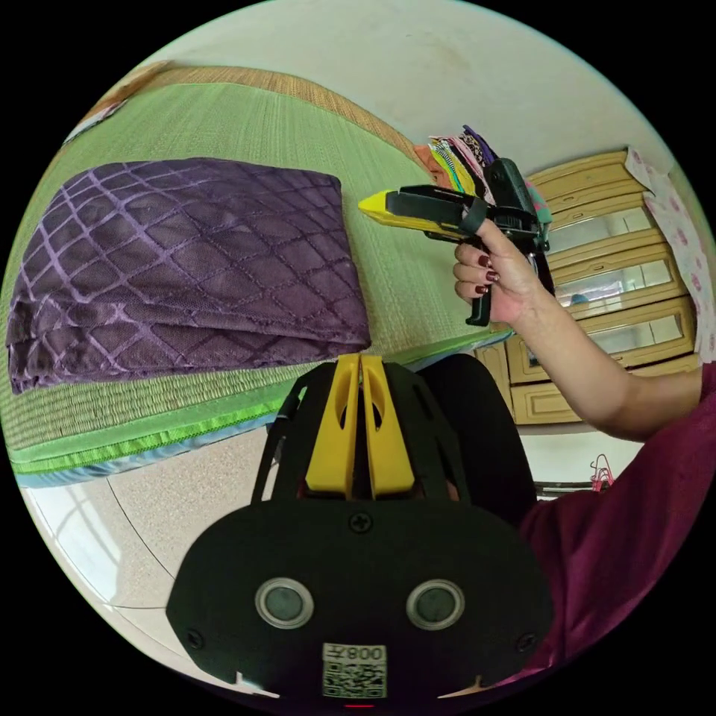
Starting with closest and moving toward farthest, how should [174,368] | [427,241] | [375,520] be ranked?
[375,520]
[174,368]
[427,241]

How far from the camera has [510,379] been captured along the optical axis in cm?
187.5

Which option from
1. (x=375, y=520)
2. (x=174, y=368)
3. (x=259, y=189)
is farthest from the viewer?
(x=259, y=189)

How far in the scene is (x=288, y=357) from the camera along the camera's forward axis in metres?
0.247

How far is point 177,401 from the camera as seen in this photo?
177 millimetres

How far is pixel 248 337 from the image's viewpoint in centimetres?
21.8

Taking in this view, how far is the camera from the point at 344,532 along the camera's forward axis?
45mm

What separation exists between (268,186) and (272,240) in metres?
0.125

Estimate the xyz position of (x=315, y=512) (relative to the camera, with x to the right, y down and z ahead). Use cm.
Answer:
(-1.3, 4.1, 4.9)

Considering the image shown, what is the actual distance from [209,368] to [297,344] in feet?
0.362

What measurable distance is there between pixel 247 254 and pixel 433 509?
0.926ft

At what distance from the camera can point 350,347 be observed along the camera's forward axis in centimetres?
30.5

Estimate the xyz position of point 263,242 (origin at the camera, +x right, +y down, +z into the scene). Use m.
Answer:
(-0.123, -0.156, 0.225)

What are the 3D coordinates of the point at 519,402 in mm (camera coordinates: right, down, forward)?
(1701, 404, 1851)

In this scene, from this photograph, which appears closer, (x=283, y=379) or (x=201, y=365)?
(x=201, y=365)

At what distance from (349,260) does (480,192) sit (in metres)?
1.128

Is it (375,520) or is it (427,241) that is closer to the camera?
(375,520)

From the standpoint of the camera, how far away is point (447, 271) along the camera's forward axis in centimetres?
67.4

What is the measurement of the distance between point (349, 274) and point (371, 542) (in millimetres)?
334

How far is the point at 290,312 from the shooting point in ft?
0.795

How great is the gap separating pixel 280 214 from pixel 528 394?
2.431m

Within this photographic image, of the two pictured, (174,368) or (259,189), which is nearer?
(174,368)

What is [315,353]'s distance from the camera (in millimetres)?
270
